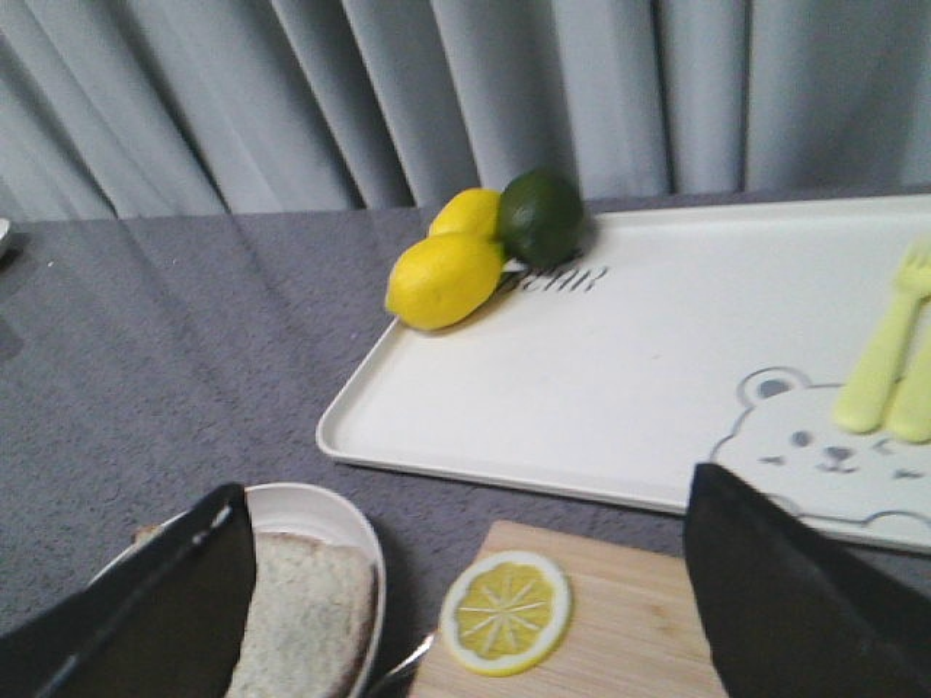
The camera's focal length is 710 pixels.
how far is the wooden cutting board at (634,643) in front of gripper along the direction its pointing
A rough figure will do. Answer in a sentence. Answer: Only counting the approach direction, the wooden cutting board is forward of the fingertip plane by 13cm.
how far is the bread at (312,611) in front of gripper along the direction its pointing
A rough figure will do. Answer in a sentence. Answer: Only counting the approach direction, the bread at (312,611) is forward of the fingertip plane by 16cm.
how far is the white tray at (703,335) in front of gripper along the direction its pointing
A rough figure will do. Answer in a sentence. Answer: Only counting the approach direction, the white tray at (703,335) is forward of the fingertip plane by 33cm.
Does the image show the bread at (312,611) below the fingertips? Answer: Yes.
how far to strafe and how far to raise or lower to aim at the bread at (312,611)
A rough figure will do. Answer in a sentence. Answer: The gripper is lined up with the bread at (312,611) once it moves 7cm to the left and 16cm down.
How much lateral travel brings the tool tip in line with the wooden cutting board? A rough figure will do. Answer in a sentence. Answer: The off-center distance of the wooden cutting board from the gripper centerline is 7cm to the right.
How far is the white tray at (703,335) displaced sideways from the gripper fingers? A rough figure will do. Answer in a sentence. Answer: Lining my fingers up with the white tray at (703,335) takes a sideways move of 15cm to the right.
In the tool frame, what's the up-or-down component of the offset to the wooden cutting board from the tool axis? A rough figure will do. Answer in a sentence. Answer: According to the wrist camera, the wooden cutting board sits relative to the claw's center line at 15cm down.
